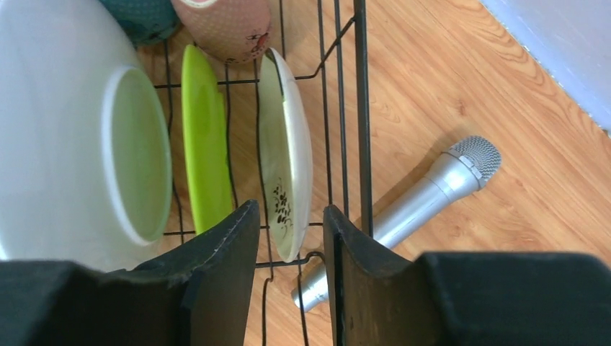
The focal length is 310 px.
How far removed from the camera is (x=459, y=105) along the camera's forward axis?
1.028 ft

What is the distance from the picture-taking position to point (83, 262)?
0.452ft

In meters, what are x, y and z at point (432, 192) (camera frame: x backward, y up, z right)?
(-0.281, -0.019, 0.119)

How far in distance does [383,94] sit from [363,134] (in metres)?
0.172

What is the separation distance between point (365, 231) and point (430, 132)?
0.646 ft

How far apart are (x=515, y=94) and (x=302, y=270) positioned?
0.285m

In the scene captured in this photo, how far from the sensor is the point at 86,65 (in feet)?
0.467

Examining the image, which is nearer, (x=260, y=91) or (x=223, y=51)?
(x=223, y=51)

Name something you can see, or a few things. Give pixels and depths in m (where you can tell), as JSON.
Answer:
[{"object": "cream plate", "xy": [288, 144]}, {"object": "lime-green plate", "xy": [202, 144], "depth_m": 0.166}, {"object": "grey microphone-like cylinder", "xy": [426, 198], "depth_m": 0.282}, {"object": "rack wall", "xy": [361, 108], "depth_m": 0.153}]

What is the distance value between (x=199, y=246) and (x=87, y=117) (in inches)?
3.71

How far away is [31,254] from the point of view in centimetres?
11.6

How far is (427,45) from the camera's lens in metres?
0.307

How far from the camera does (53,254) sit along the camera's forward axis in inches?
4.87

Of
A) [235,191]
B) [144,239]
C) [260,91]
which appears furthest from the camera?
[235,191]

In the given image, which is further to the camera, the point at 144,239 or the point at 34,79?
the point at 144,239

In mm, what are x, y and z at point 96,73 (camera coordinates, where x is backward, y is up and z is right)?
(-147, 47, -99)

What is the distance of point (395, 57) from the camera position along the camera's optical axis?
30.6cm

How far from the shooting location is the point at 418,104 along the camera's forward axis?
0.310m
